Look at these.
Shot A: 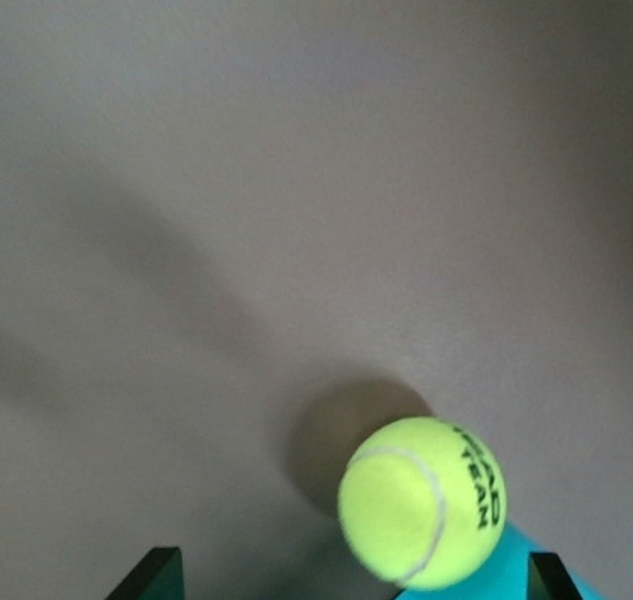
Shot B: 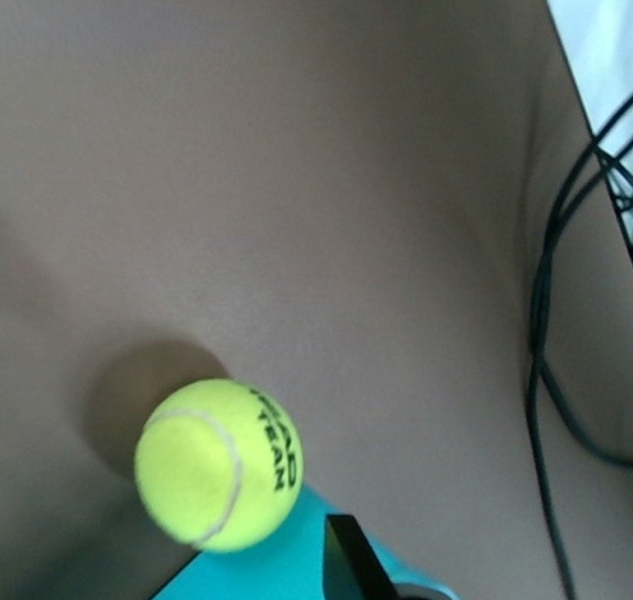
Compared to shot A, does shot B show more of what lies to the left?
No
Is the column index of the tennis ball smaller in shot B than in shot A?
Yes
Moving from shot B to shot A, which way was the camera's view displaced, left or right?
Left
